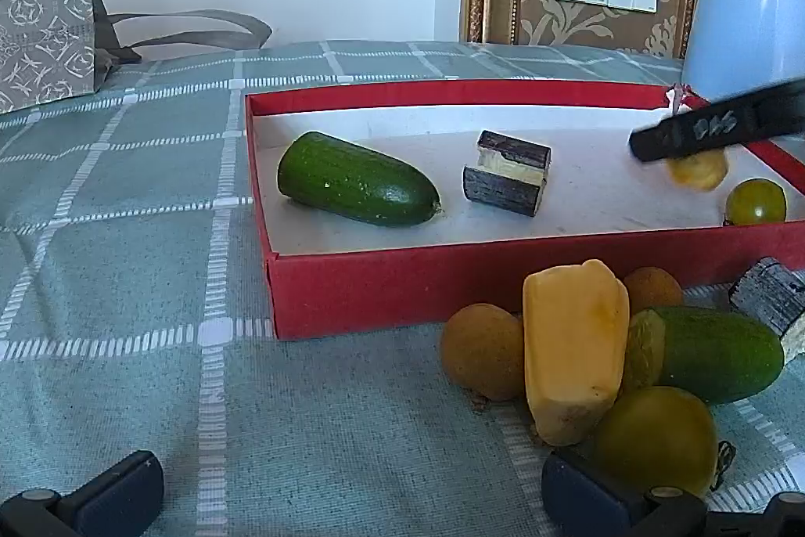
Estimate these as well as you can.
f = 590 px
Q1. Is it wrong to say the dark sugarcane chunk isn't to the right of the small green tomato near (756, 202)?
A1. No.

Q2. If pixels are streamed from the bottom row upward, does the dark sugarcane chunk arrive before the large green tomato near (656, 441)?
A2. No.

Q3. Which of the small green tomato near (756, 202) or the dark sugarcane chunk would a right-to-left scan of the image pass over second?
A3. The dark sugarcane chunk.

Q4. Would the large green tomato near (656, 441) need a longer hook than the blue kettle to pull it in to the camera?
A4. No.

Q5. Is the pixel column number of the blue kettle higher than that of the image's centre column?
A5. Yes.

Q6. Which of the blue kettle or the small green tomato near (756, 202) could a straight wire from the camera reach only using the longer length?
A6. The blue kettle.

